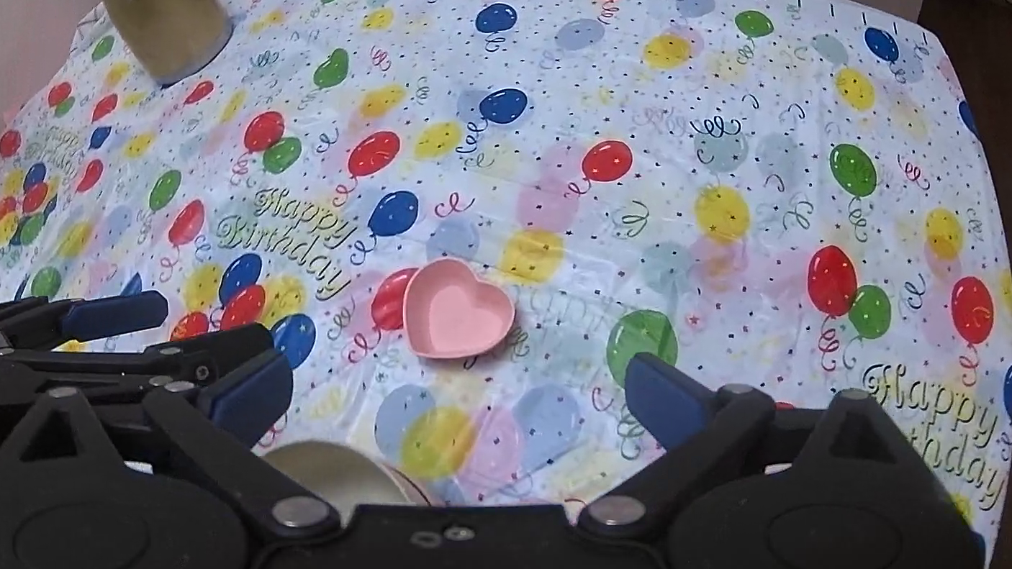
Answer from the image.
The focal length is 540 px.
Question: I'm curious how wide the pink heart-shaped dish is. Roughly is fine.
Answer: 0.07 m

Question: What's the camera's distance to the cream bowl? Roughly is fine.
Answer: 0.24 m

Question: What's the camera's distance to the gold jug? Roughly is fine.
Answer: 0.55 m

